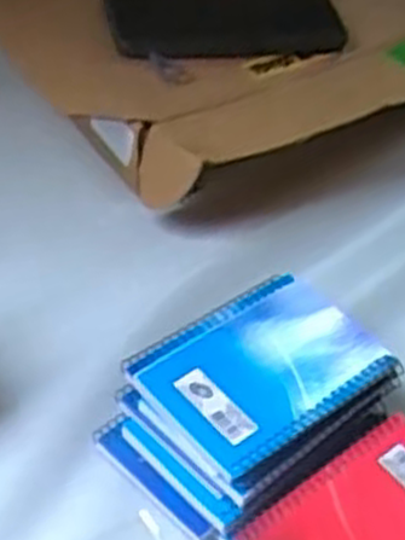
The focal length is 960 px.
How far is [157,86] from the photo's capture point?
66.3cm

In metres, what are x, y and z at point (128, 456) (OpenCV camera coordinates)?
(-0.041, 0.103, 0.526)

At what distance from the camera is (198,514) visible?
0.505 m

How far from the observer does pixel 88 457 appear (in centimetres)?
52.6

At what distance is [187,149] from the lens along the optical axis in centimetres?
60.8

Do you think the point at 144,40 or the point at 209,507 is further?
the point at 144,40

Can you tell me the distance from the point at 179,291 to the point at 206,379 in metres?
0.102

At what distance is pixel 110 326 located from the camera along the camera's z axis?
0.578 m

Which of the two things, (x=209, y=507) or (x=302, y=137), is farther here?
(x=302, y=137)

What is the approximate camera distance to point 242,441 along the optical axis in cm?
50.5

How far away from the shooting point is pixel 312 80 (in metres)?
0.703

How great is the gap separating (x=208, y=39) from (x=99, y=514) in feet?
1.202

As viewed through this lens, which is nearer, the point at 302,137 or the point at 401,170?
the point at 302,137

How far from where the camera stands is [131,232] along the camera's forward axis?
2.114 ft

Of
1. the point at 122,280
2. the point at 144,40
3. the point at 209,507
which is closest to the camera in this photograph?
the point at 209,507

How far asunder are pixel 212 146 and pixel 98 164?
9.9cm

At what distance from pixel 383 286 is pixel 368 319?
0.030m

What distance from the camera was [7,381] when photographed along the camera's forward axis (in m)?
0.551

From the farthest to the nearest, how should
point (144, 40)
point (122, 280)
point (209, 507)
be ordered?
point (144, 40) → point (122, 280) → point (209, 507)

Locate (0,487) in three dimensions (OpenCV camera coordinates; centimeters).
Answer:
(-10.9, 11.8, 51.0)

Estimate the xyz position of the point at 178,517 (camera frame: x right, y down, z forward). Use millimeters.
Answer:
(-13, 133, 511)

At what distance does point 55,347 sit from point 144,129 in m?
0.162
